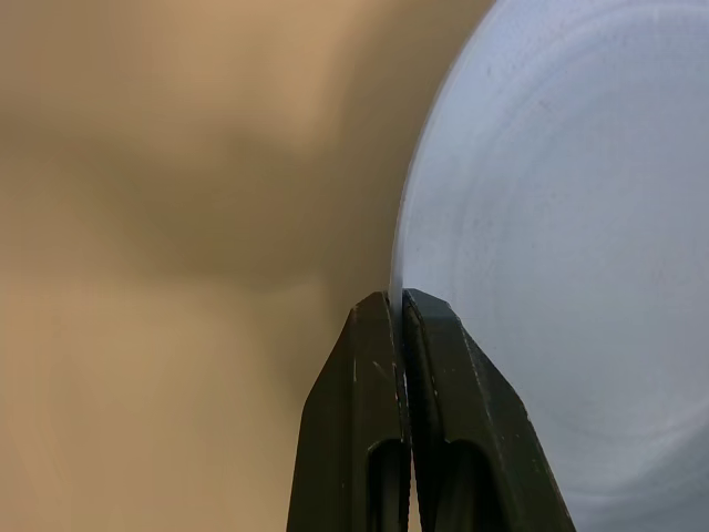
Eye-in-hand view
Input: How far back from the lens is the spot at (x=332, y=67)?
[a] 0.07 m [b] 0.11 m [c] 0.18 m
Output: [b]
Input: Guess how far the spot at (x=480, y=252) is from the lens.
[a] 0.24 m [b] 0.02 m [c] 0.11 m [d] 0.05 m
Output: [c]
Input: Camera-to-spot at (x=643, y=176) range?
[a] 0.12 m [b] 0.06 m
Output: [a]
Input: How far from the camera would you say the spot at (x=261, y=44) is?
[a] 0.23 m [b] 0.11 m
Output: [b]
